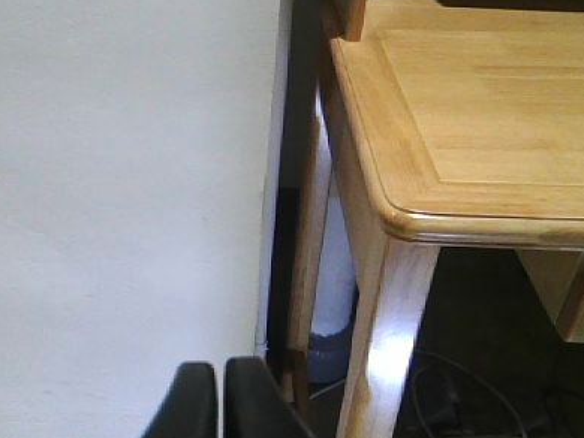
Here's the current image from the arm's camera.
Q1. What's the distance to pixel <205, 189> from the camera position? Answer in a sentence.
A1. From the viewpoint of this photo, pixel <205, 189> is 0.82 m away.

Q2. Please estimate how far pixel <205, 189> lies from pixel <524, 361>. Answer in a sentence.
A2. Measured in 3D, the distance from pixel <205, 189> to pixel <524, 361> is 0.91 m.

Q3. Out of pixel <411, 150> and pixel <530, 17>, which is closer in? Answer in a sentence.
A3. In this photo, of pixel <411, 150> and pixel <530, 17>, the one closer to the camera is pixel <411, 150>.

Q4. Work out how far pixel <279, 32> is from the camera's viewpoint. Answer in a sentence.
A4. The camera is separated from pixel <279, 32> by 0.72 m.

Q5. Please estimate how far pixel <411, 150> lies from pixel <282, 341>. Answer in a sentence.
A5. The estimated distance from pixel <282, 341> to pixel <411, 150> is 0.78 m.

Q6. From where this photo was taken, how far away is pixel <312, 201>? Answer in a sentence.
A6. The z-distance from the camera to pixel <312, 201> is 1.09 m.

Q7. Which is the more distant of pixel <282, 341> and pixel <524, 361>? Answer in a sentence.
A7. Comparing pixel <524, 361> and pixel <282, 341>, the more distant object is pixel <524, 361>.

